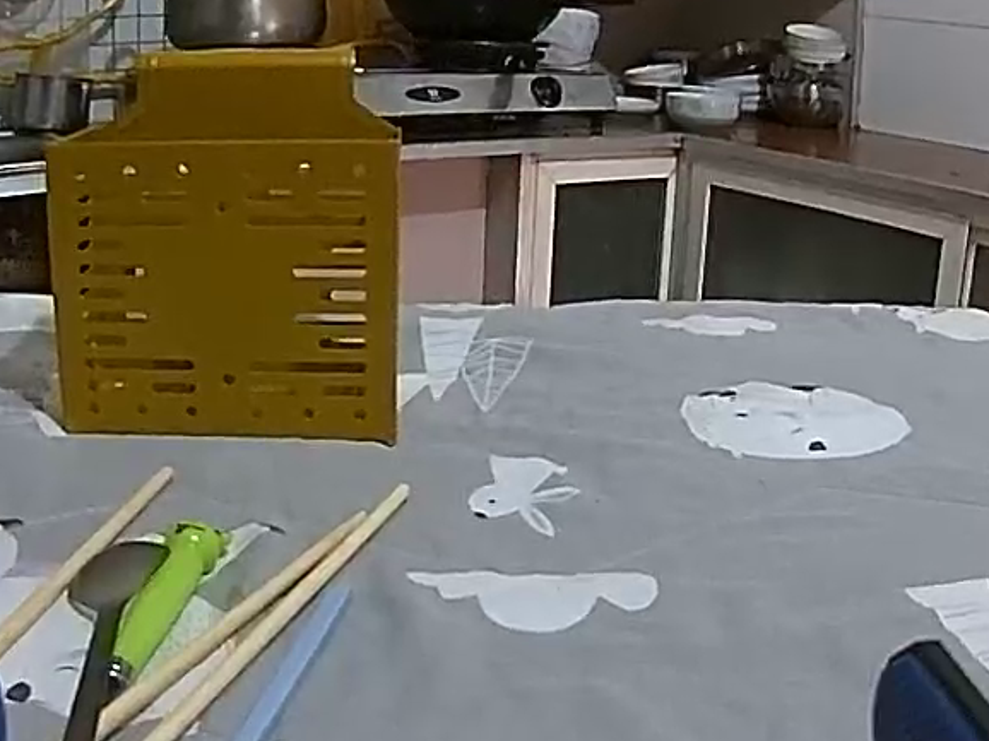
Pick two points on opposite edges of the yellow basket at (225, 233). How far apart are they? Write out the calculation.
Physical span ≈ 15.0 cm
Opposite edges: (50, 244), (397, 244)
Span in the image = 397 − 50 = 347 px
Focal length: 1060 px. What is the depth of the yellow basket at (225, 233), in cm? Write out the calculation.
Depth = focal length × physical span ÷ span in the image = 1060 × 15.0 ÷ 347 = 45.8 cm
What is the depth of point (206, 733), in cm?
25.9
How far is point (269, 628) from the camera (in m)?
0.30
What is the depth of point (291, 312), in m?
0.44
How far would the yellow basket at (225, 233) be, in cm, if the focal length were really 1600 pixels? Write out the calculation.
Depth = focal length × physical span ÷ span in the image = 1600 × 15.0 ÷ 347 = 69.2 cm
